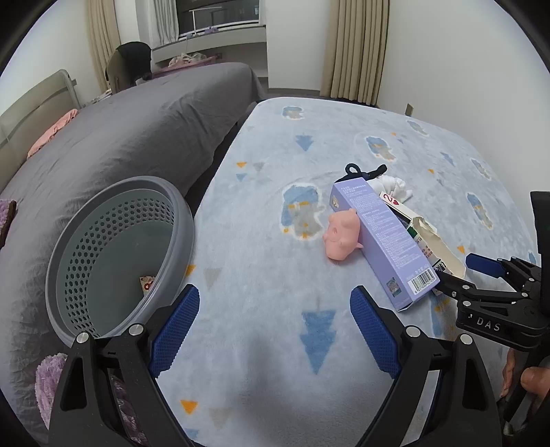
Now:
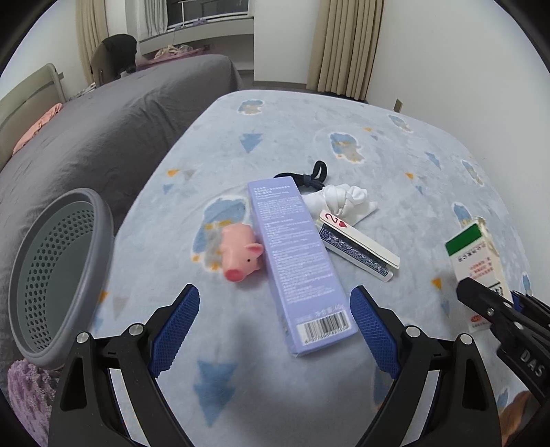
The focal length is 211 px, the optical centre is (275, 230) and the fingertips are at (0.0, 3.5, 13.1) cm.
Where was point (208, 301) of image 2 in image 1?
[304, 263]
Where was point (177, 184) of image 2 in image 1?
[250, 174]
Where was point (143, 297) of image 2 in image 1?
[239, 266]
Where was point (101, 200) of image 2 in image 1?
[172, 185]
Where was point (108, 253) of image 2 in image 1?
[191, 232]
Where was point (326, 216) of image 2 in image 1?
[383, 196]
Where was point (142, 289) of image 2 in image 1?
[237, 260]
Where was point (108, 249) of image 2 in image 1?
[191, 228]
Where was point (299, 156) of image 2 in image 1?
[347, 155]
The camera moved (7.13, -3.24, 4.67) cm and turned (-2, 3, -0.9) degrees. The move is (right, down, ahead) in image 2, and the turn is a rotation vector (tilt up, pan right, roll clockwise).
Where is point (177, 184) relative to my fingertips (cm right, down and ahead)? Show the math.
In image 1: (250, 174)
Lens distortion: too large to triangulate
Depth: about 23.3 cm
Right of the camera: about -11.9 cm
Down from the camera: about -5.5 cm
Offset = (right, down, depth) - fingertips = (-11.9, -5.5, 23.3) - (0.0, 3.5, 13.1) = (-11.9, -9.0, 10.2) cm
Would closing now pinch that exact spot? no
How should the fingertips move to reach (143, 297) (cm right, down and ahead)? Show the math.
In image 1: (239, 266)
Lens distortion: too large to triangulate
Depth: about 15.4 cm
Right of the camera: about -11.7 cm
Down from the camera: about 5.9 cm
Offset = (right, down, depth) - fingertips = (-11.7, 5.9, 15.4) - (0.0, 3.5, 13.1) = (-11.7, 2.4, 2.3) cm
Would closing now pinch that exact spot? no
